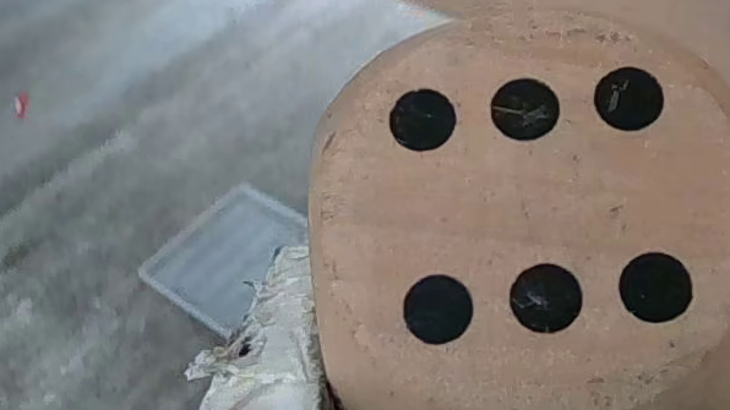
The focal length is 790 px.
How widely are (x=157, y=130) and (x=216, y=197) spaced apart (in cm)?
19.4

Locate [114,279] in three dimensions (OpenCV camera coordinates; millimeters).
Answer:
(-309, 96, 1021)

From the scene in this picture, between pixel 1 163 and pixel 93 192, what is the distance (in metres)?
0.18

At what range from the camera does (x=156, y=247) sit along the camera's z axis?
1049 millimetres

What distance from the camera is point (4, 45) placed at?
147.2cm

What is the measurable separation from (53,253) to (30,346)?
0.15 m

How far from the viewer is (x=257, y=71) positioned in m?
1.28

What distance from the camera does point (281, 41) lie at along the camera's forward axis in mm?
1334

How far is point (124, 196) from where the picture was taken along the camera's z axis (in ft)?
3.71

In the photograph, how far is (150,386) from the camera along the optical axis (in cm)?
89.6

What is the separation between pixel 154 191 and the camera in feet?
3.69

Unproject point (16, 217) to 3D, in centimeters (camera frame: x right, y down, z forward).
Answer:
(-47.0, 2.2, 114.3)

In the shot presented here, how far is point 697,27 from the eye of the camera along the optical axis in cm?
116.7

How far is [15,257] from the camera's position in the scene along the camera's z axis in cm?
108.6

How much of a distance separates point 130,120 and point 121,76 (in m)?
0.12

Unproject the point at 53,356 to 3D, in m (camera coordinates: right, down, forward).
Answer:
(-0.361, 0.180, 0.954)
